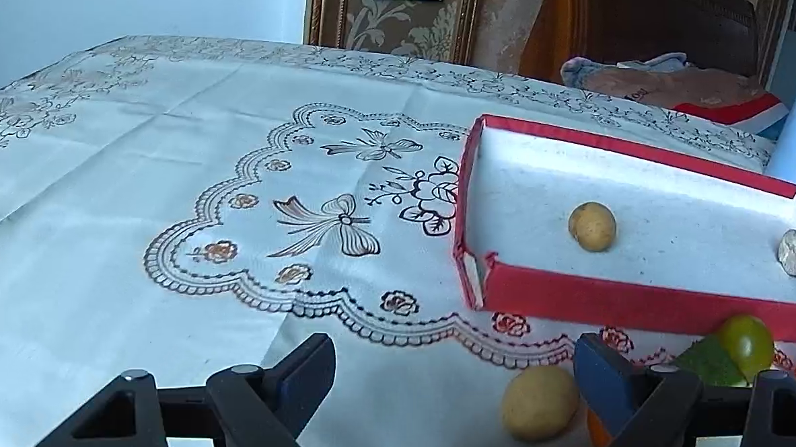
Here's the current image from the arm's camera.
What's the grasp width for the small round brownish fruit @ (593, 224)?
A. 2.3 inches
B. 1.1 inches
B. 1.1 inches
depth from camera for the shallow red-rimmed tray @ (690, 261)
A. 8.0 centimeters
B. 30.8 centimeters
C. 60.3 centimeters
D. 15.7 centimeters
B. 30.8 centimeters
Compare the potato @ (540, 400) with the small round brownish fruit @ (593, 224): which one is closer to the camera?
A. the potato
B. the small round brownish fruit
A. the potato
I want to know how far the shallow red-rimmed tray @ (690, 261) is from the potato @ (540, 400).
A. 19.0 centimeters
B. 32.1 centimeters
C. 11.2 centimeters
A. 19.0 centimeters
